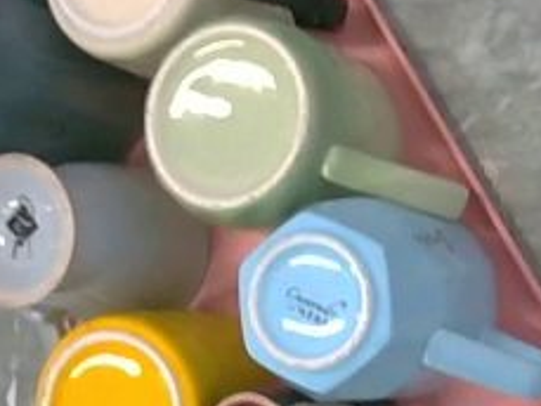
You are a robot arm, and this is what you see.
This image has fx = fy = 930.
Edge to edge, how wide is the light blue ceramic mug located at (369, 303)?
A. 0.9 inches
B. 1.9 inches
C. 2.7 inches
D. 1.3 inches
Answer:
C
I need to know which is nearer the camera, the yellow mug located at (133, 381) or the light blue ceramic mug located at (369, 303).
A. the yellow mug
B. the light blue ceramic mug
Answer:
B
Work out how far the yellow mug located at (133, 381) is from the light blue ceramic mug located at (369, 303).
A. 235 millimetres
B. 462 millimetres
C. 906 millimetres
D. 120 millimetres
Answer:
D
